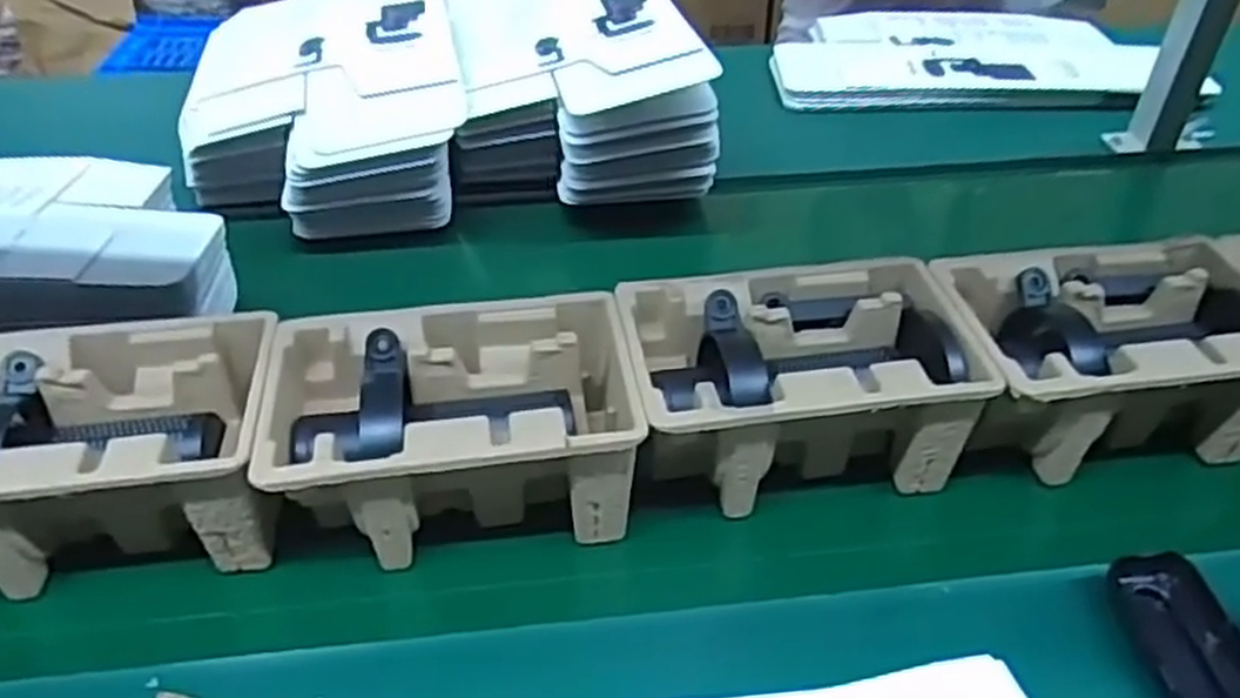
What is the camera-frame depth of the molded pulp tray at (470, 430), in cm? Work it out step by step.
Opposite edges: (250, 460), (647, 422)
Physical size across the view ≈ 25.9 cm
Apparent size = sqrt((647 - 250)^2 + (460 - 422)^2) = 399 px
Focal length ≈ 930 px
Distance from the camera = focal length * physical size / apparent size = 930 * 25.9 / 399 = 60.4 cm
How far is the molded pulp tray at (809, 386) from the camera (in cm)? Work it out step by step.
Opposite edges: (644, 411), (1002, 376)
Physical size across the view ≈ 24.5 cm
Apparent size = sqrt((1002 - 644)^2 + (411 - 376)^2) = 360 px
Distance from the camera = focal length * physical size / apparent size = 930 * 24.5 / 360 = 63.3 cm
